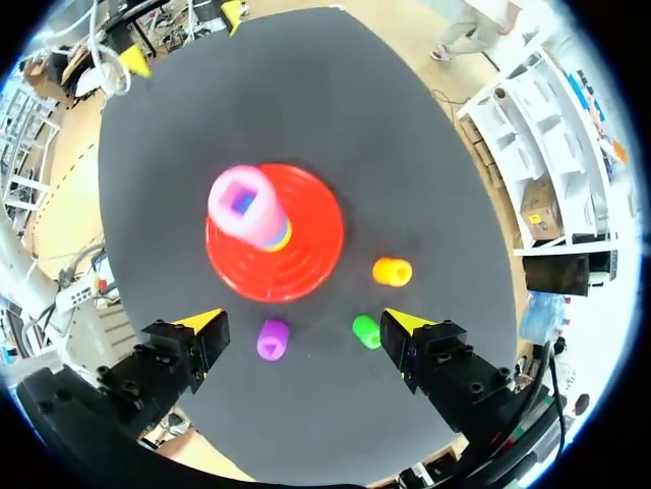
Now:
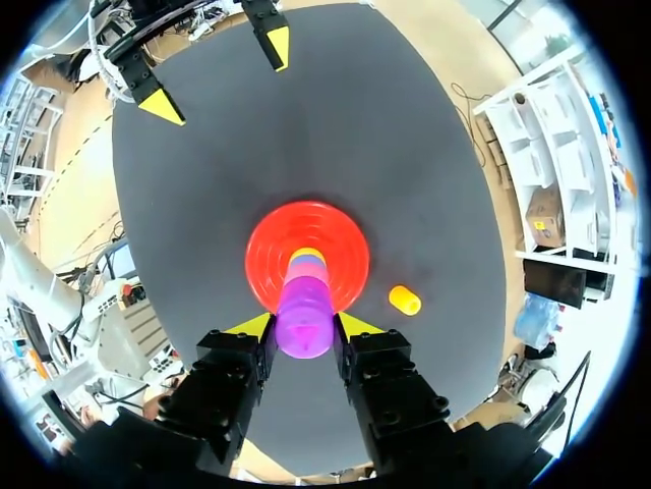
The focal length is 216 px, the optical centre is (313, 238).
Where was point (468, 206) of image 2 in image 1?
[453, 171]
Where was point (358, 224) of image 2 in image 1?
[329, 189]
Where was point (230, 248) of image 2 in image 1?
[194, 222]
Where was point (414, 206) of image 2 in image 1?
[391, 170]
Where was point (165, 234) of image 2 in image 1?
[135, 215]
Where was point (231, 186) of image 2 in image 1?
[199, 161]
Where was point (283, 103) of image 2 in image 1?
[253, 86]
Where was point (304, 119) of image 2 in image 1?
[272, 97]
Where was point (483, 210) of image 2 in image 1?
[471, 176]
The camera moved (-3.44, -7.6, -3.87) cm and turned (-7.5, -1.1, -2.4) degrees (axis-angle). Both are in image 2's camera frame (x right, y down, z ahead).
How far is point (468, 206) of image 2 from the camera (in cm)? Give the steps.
Match in image 1: (453, 171)
Lens distortion: too large to triangulate
Estimated depth ≈ 29.6 cm
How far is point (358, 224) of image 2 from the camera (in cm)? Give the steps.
Match in image 1: (329, 189)
Lens distortion: small
Corrected for the turn = (329, 189) rotated by (7.5, 1.1, 2.4) degrees = (337, 159)
Disparity in y = 159 - 224 = -65 px
Pixels from centre = 159 - 238 = -79 px
Depth = (focal length * move down - pixels from centre * move ahead) / disparity = (216 * (-7.6) - (-79) * (-3.87)) / (-65) = (-1641.6 - 305.73) / (-65) = -1947.33 / (-65) = 30.0 cm
